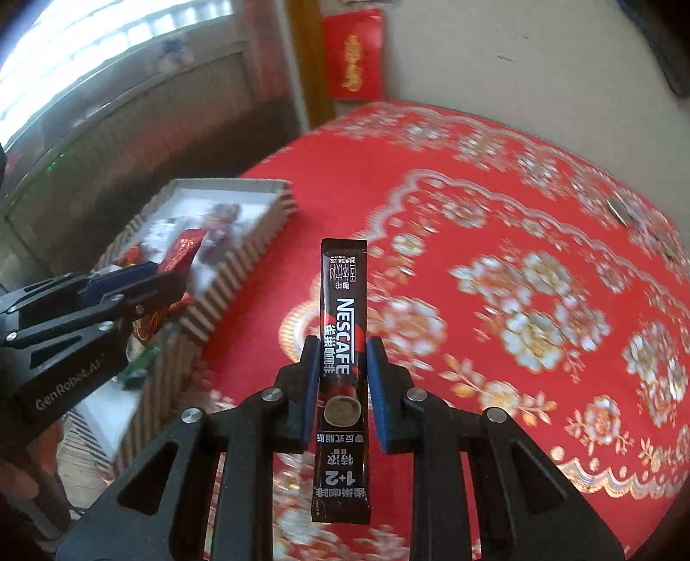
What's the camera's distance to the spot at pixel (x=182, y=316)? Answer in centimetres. It's roughly 17.0 cm from the lens.
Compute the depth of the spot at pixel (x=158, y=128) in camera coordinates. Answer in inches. 14.1 in.
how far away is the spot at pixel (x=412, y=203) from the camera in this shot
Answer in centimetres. Looks like 27.2 cm.
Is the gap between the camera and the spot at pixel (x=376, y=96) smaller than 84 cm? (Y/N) Y
